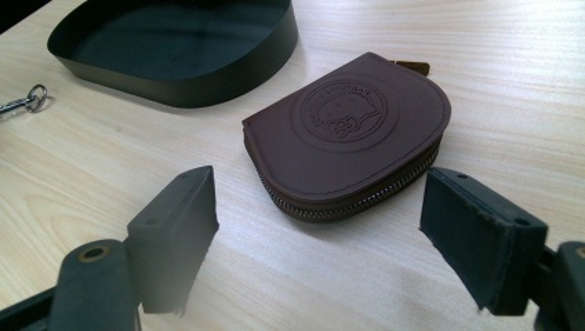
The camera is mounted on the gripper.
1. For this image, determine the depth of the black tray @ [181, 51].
~29.6 centimeters.
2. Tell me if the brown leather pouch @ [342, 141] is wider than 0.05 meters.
Yes.
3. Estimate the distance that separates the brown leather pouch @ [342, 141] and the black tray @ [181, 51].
~22.0 centimeters.
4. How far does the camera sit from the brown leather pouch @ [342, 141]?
~15.4 centimeters.
